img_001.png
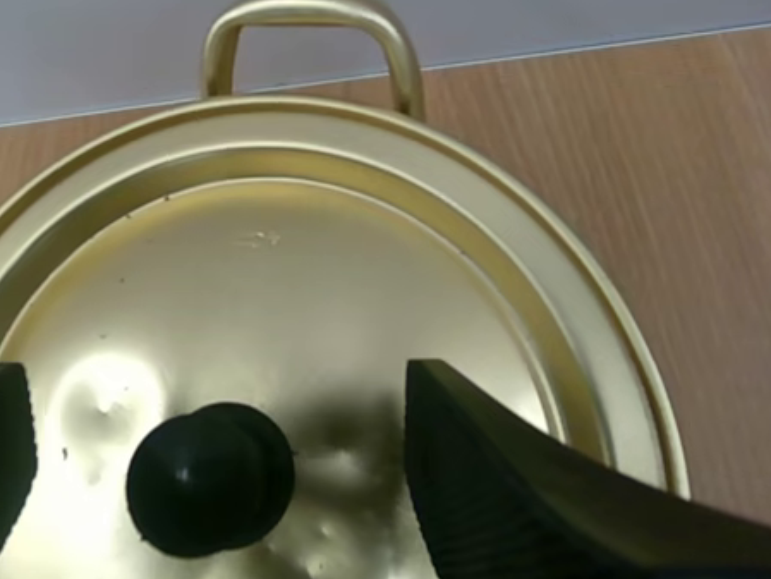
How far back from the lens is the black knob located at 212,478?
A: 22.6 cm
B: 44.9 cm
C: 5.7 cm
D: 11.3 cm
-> D: 11.3 cm
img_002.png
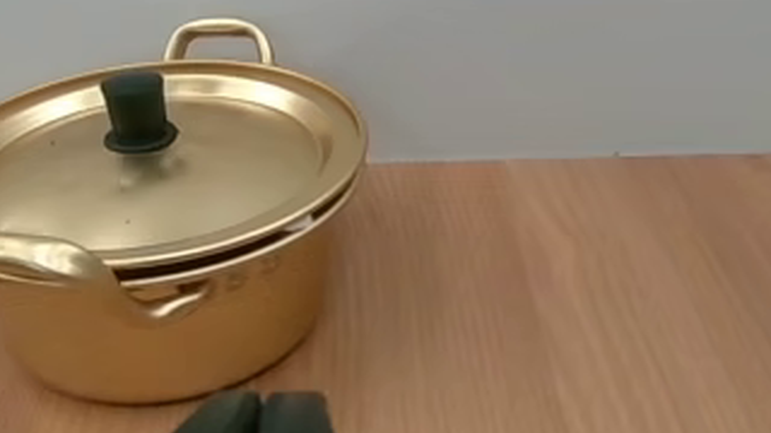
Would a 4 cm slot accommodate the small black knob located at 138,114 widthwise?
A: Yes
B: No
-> A: Yes
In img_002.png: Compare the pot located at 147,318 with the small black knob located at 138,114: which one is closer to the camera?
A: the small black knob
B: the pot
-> B: the pot
